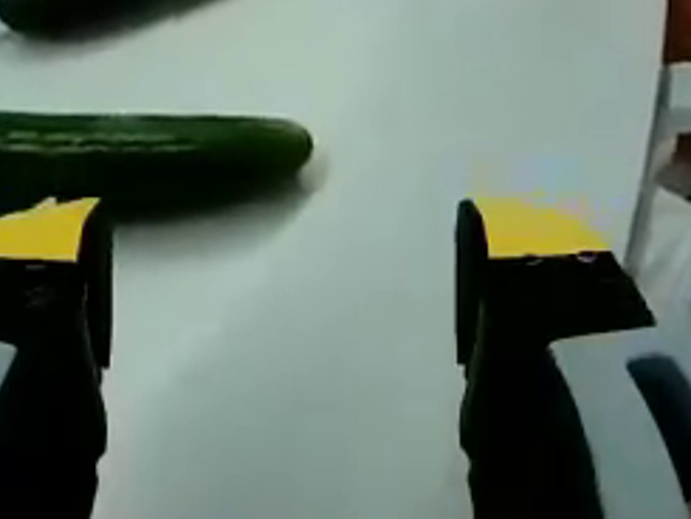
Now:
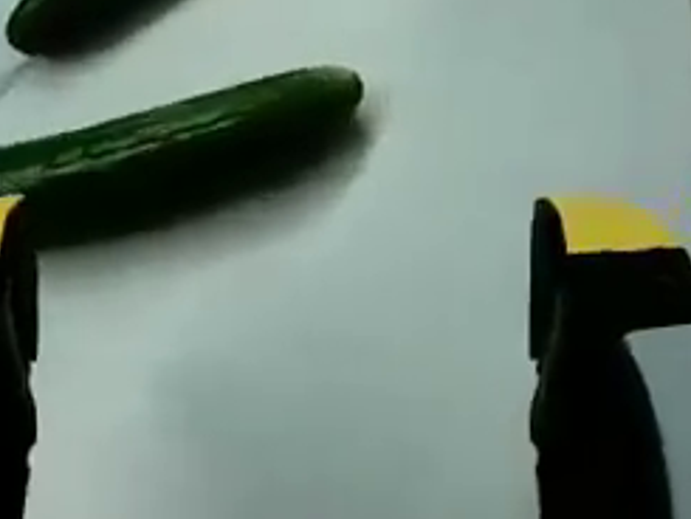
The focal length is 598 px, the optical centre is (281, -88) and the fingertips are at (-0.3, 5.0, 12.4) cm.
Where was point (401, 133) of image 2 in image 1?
[339, 194]
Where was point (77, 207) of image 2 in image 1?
[14, 184]
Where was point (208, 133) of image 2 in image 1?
[157, 152]
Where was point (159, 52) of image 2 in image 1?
[133, 60]
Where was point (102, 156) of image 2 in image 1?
[54, 145]
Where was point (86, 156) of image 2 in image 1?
[38, 141]
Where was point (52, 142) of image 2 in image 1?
[8, 118]
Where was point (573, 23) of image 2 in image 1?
[530, 133]
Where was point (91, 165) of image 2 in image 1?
[41, 150]
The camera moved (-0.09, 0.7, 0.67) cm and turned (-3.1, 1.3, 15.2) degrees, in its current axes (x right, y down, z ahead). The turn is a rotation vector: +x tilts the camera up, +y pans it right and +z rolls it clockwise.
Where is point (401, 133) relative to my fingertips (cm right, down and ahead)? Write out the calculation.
Same point in image 1: (339, 194)
Lens distortion: too large to triangulate
Depth by eye: about 19.0 cm
Right of the camera: about 4.1 cm
Down from the camera: about 7.5 cm
From the fingertips = (right, down, depth) - fingertips = (4.1, 7.5, 19.0) - (-0.3, 5.0, 12.4) = (4.4, 2.5, 6.6) cm
Would the fingertips close on that exact spot? no
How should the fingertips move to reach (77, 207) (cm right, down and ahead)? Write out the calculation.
Same point in image 1: (14, 184)
Lens distortion: too large to triangulate
Depth by eye: about 15.5 cm
Right of the camera: about -6.1 cm
Down from the camera: about 8.8 cm
From the fingertips = (right, down, depth) - fingertips = (-6.1, 8.8, 15.5) - (-0.3, 5.0, 12.4) = (-5.8, 3.8, 3.1) cm
Would the fingertips close on that exact spot? no
